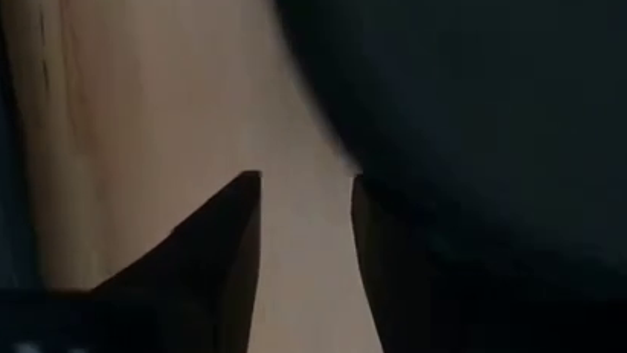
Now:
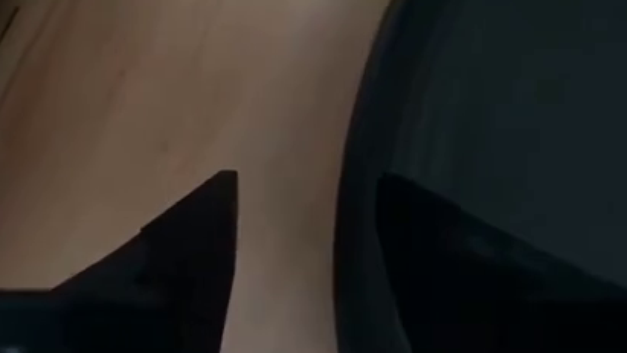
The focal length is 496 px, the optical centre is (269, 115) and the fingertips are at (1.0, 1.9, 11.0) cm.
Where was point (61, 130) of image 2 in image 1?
[122, 137]
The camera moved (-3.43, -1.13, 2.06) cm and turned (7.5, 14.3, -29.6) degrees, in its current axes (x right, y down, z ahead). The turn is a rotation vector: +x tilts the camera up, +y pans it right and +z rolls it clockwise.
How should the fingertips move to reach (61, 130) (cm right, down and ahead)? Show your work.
In image 1: (122, 137)
Lens distortion: small
With the camera's turn undone = (122, 137) rotated by (-7.5, -14.3, 29.6) degrees = (-30, 87)
Parallax in x = -30 − 61 = -91 px
Pixels from centre = -30 − 269 = -299 px
Depth = (focal length × move right − pixels from centre × move ahead) / parallax = (496 × (-3.43) − (-299) × 2.06) / (-91) = (-1701.28 − (-615.94)) / (-91) = -1085.34 / (-91) = 11.9 cm
Right of the camera = (x − centre x) × depth / focal length = (61 − 269) × 11.9 / 496 = -5.0 cm
Down from the camera = (y − centre y) × depth / focal length = (130 − 115) × 11.9 / 496 = 0.4 cm
Offset = (right, down, depth) − fingertips = (-5.0, 0.4, 11.9) − (1.0, 1.9, 11.0) = (-6.0, -1.5, 0.9) cm
If I closed now, would that point be between the fingertips? no
